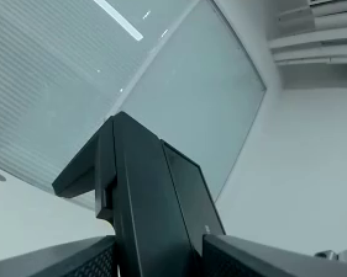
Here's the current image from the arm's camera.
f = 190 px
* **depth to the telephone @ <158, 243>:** 8.6 cm.
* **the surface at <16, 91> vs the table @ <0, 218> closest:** The table @ <0, 218>.
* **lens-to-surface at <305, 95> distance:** 183.7 cm.
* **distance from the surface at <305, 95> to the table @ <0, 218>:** 254.1 cm.
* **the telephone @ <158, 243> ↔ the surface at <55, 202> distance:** 81.2 cm.
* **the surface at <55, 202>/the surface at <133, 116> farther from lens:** The surface at <133, 116>.
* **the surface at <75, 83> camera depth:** 79.0 cm.
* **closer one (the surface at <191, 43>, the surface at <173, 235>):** The surface at <173, 235>.
